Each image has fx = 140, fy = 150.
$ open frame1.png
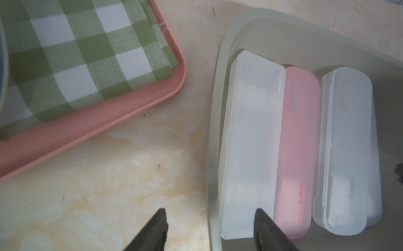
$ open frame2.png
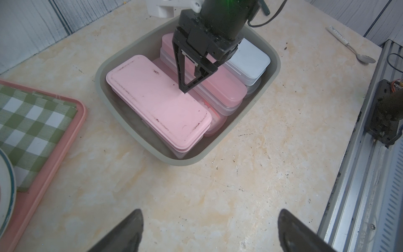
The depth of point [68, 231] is twenty-three centimetres.
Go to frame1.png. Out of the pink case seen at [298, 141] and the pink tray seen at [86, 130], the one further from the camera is the pink case.
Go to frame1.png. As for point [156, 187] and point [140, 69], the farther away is point [156, 187].
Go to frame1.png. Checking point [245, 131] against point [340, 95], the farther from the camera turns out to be point [340, 95].
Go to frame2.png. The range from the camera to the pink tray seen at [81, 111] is twenty-eight centimetres.
